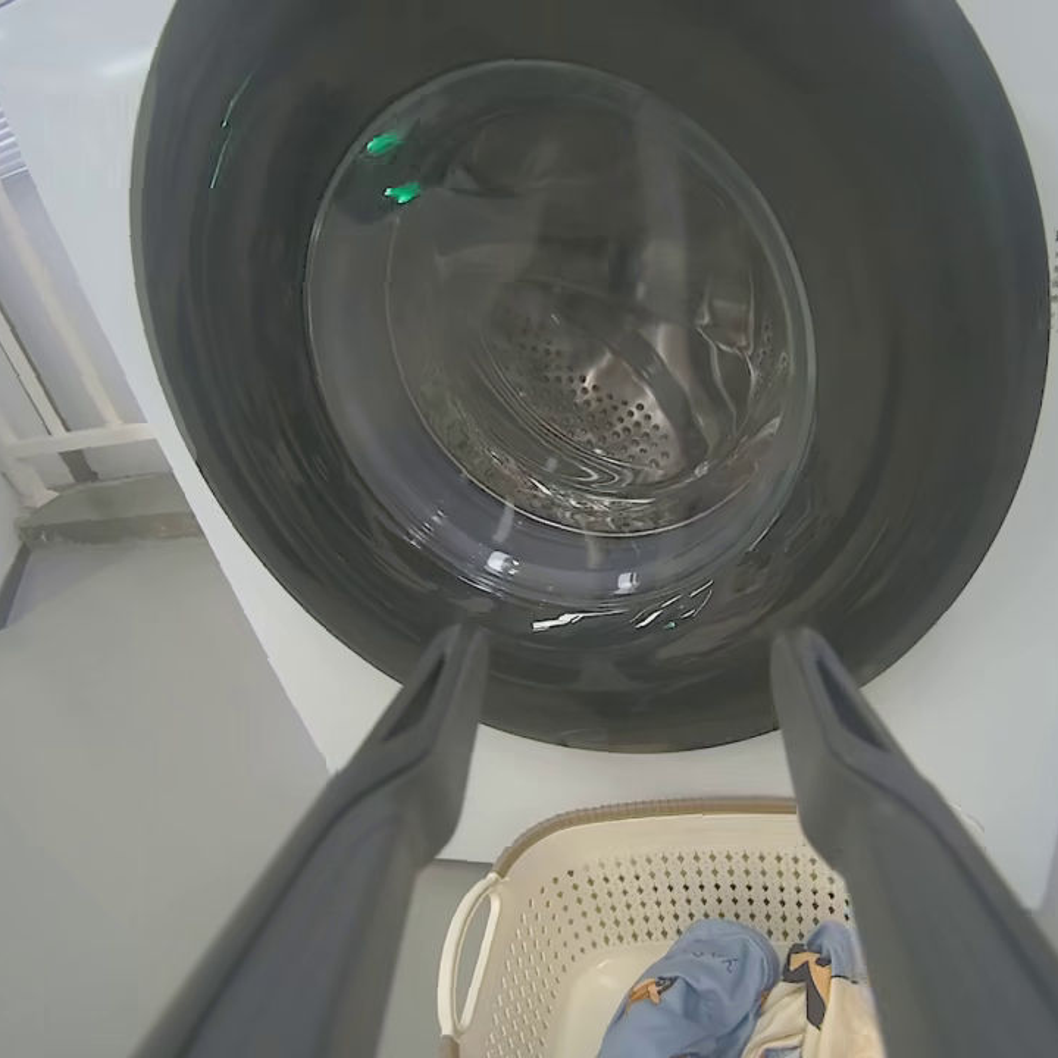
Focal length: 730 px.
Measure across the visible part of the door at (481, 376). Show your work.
Physical span ≈ 45.9 cm
Edges: (160, 376), (1044, 376)
Span in the image = 1044 - 160 = 884 px
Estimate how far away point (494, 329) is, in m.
0.43
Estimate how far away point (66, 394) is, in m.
1.57
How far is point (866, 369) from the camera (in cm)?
33.4
